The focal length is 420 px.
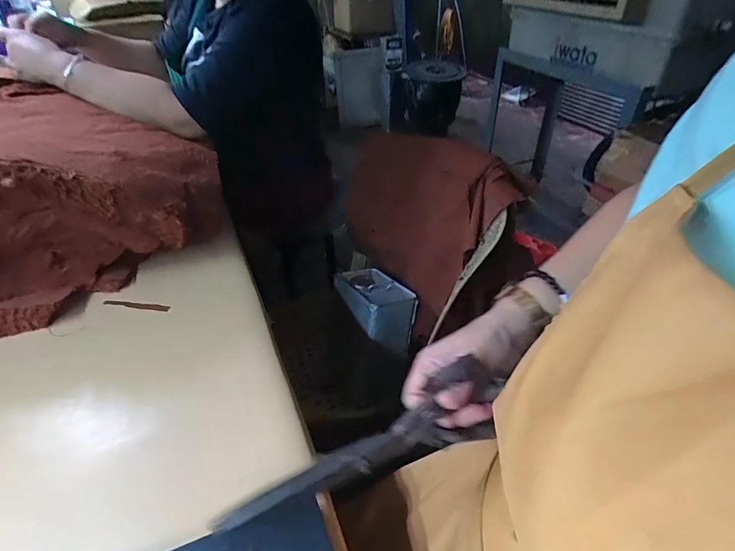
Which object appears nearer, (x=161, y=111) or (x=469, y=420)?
(x=469, y=420)

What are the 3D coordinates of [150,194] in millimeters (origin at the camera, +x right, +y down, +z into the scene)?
(-249, -93, 478)

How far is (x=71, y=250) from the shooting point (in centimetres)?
49.4

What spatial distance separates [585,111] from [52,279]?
261.2 centimetres

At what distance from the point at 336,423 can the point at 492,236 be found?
0.458 meters

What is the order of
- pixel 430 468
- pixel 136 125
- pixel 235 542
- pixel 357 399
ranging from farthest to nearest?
pixel 357 399
pixel 136 125
pixel 430 468
pixel 235 542

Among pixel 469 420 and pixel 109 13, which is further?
pixel 109 13

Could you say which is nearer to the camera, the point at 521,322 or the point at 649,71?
the point at 521,322

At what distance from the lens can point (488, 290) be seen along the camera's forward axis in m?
0.866

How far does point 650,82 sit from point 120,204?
1358 millimetres

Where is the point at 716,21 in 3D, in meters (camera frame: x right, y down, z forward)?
(0.909, -0.661, 1.081)

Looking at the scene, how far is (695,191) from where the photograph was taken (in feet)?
0.591

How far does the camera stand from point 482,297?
2.839 feet

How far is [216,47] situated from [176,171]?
0.905ft

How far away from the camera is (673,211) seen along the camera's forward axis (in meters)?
0.185

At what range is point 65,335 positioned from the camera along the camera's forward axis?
47.4 cm

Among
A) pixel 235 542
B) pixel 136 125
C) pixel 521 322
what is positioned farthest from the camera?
pixel 136 125

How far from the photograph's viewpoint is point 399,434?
31.4cm

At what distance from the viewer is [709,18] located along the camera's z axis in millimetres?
1071

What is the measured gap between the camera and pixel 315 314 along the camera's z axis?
1.142 m

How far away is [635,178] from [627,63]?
325 millimetres

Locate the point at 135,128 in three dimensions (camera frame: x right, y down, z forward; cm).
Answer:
(-33.7, -21.3, 60.4)

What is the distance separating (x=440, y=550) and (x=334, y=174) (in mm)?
1048
